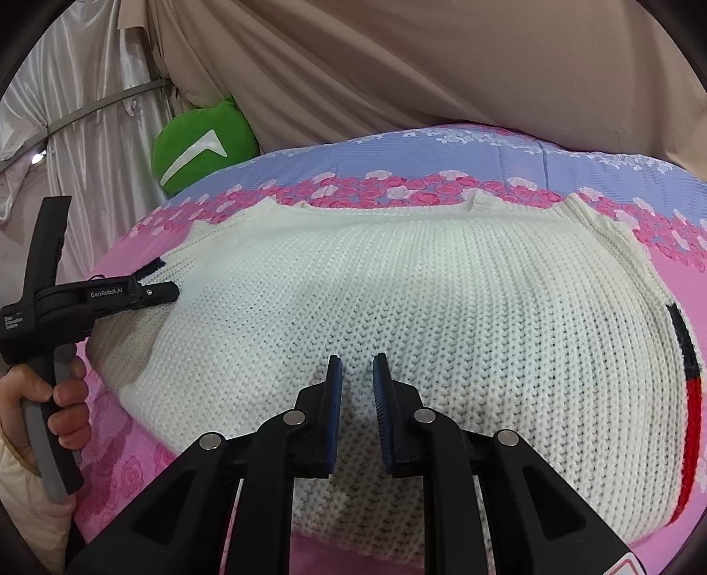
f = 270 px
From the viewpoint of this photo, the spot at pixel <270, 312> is 15.3 cm away.
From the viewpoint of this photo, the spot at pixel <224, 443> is 6.3 cm away.
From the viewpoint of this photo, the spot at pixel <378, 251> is 16.5 cm away.
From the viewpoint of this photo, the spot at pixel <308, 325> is 14.2 cm away.
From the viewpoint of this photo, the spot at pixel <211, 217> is 40.4 cm away.
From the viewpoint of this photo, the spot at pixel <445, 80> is 34.2 cm away.
